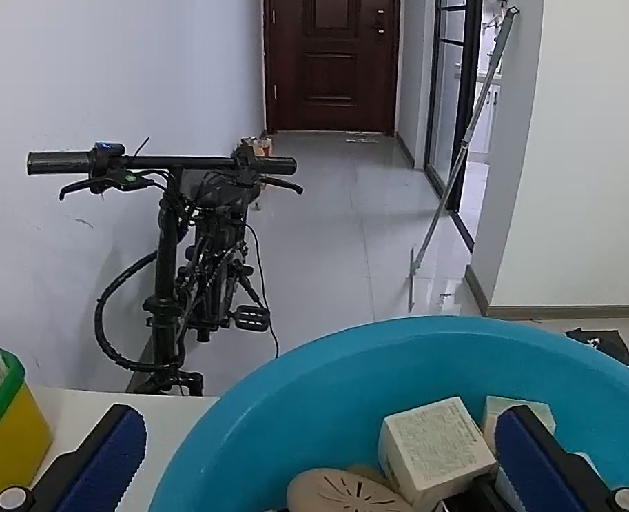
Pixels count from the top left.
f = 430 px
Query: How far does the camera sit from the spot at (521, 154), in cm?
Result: approximately 126.5 centimetres
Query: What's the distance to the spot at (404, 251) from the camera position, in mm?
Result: approximately 2050 millimetres
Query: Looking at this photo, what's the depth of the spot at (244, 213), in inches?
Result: approximately 56.5 inches
